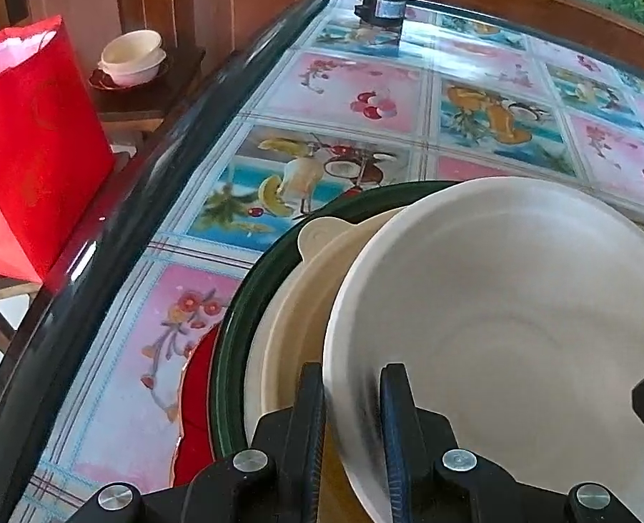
camera range to the counter at (x=499, y=107) - 384 mm
the beige bowl at (x=284, y=336) depth value - 124 mm
the point at (x=347, y=178) range from camera - 293 mm
further back: the white bowl at (x=520, y=336) or the dark green dish at (x=231, y=336) - the white bowl
more remote of the point at (x=61, y=68) and the point at (x=33, y=496) - the point at (x=61, y=68)
dist the counter at (x=499, y=107) to the white bowl at (x=520, y=336) - 304 mm
